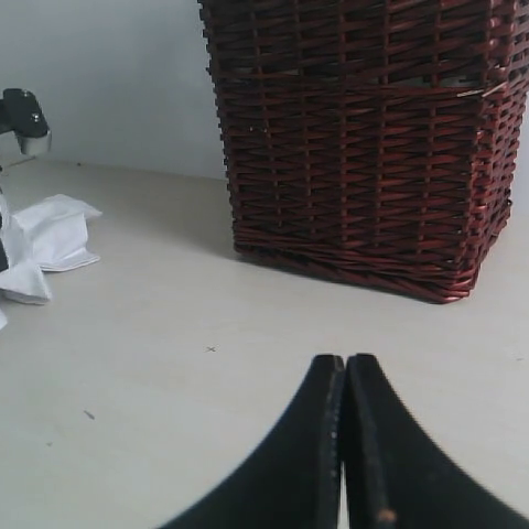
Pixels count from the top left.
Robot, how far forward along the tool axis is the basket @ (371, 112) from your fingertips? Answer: 14.2 in
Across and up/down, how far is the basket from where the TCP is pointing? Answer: right: 1.2 in, up: 0.6 in
